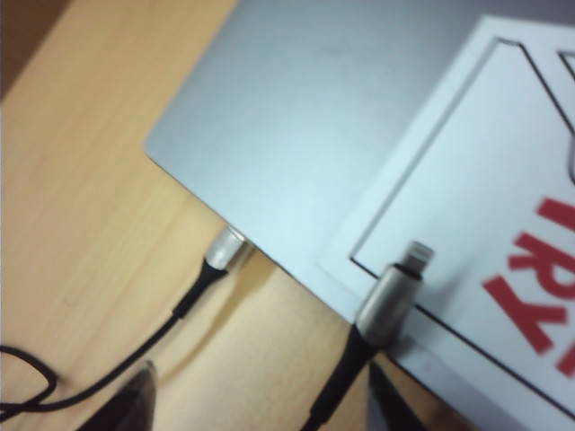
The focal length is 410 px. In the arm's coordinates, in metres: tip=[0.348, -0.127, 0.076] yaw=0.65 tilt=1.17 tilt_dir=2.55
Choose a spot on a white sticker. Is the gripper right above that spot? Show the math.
White sticker: pixel (485, 206)
Where the gripper would land: (321, 396)
Gap right in the image ~ 0.054 m
Gap up in the image ~ 0.039 m
Image right, in the arm's axes = (cos(yaw), sin(yaw)) = (cos(0.65), sin(0.65)) = (0.796, 0.605)
Image up, in the arm's axes = (-sin(yaw), cos(yaw)) = (-0.605, 0.796)
Move = gap right * image right + gap up * image up = 0.054 * (0.796, 0.605) + 0.039 * (-0.605, 0.796) = (0.019, 0.064) m
Target = tip + move = (0.348, -0.127) + (0.019, 0.064) = (0.367, -0.063) m
Distance to move = sqrt(0.019**2 + 0.064**2) = 0.067 m
Lined up (within 0.02 m)? 0.067 >= 0.02, so no
